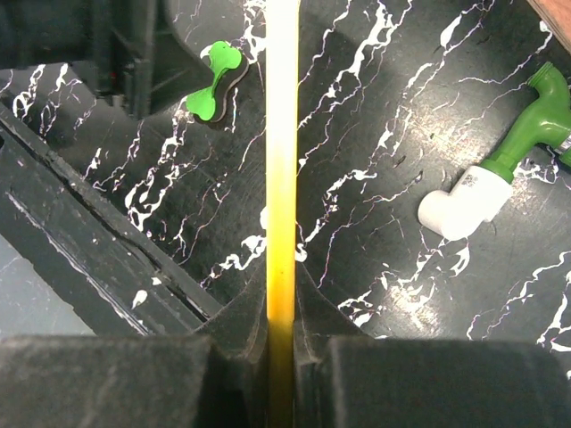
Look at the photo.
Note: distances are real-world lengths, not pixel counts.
The segment joining the spot at (75, 241) and the spot at (417, 193) has a length of 40.5 centimeters.
A straight line from the spot at (90, 161) to the spot at (20, 217) would be 14.1 centimeters long.
distance from the spot at (475, 112) to the spot at (356, 215) is roughly 13.3 centimeters
From where the picture was taken, the spot at (417, 193) is about 34.3 centimeters away.
